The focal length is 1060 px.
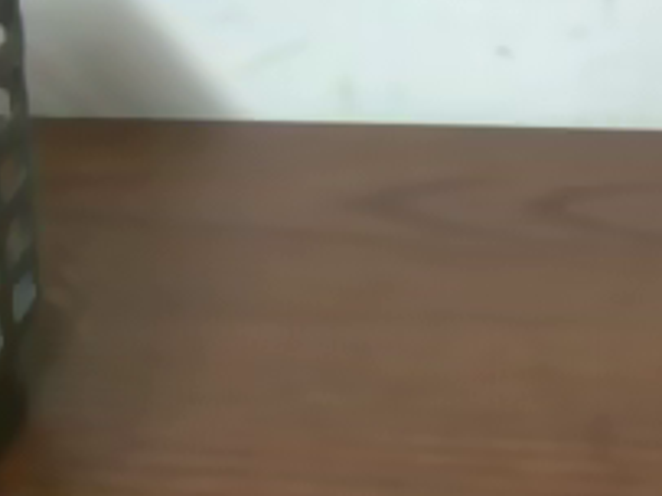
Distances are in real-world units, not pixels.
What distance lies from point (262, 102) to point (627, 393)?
310mm

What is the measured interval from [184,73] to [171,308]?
204mm

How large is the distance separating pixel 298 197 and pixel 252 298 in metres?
0.09

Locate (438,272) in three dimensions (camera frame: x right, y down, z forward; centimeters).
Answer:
(4.9, 1.1, 47.2)

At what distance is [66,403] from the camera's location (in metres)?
0.41

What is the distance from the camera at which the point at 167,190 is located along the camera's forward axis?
558 millimetres

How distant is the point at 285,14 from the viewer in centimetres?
59.7

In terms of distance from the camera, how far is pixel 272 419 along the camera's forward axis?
39.3 cm

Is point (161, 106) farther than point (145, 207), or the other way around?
point (161, 106)

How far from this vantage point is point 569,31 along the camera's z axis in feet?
1.91

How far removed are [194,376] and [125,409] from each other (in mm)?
30

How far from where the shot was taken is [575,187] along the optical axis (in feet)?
1.77

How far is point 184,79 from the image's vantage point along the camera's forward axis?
2.047 ft

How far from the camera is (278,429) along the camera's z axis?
38.7cm

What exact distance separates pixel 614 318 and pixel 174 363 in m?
0.18

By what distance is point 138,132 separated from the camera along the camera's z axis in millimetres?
627

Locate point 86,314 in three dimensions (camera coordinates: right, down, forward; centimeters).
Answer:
(-10.0, 2.9, 45.9)

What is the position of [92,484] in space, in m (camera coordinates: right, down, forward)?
(-0.079, 0.080, 0.367)

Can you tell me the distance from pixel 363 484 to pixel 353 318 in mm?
101
